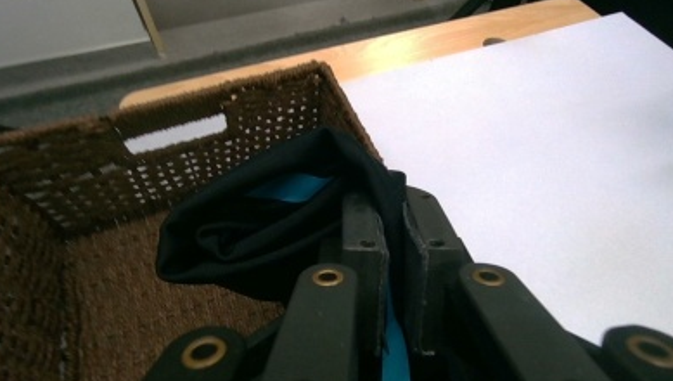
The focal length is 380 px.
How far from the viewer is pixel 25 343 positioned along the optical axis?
247mm

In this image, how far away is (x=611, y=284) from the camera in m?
0.350

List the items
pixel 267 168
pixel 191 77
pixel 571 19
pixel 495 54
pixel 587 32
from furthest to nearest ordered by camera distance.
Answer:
pixel 191 77, pixel 571 19, pixel 587 32, pixel 495 54, pixel 267 168

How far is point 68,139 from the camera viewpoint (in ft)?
0.897

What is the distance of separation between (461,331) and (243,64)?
151.0 centimetres

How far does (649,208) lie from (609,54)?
289 millimetres

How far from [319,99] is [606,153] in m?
0.364

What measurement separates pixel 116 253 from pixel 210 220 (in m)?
0.262

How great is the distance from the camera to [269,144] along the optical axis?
1.214ft

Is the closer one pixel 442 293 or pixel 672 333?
pixel 442 293

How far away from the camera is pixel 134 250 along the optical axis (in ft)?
1.111

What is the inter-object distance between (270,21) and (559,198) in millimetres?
1483

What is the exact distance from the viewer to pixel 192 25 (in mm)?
1550

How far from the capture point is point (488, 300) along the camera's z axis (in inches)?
2.44

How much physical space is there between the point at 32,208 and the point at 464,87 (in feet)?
1.578

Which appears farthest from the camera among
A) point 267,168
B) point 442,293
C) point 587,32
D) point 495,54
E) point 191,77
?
point 191,77

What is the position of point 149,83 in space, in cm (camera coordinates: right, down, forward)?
(-66.0, -37.7, 135.1)

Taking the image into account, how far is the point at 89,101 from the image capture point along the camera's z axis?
51.14 inches

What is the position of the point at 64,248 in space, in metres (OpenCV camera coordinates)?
(-0.237, 0.051, 0.332)

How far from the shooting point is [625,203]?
40.7 cm

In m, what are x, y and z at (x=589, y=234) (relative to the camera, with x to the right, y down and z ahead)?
(0.264, 0.046, 0.381)

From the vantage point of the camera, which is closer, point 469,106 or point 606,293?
point 606,293

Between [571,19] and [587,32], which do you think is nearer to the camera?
[587,32]
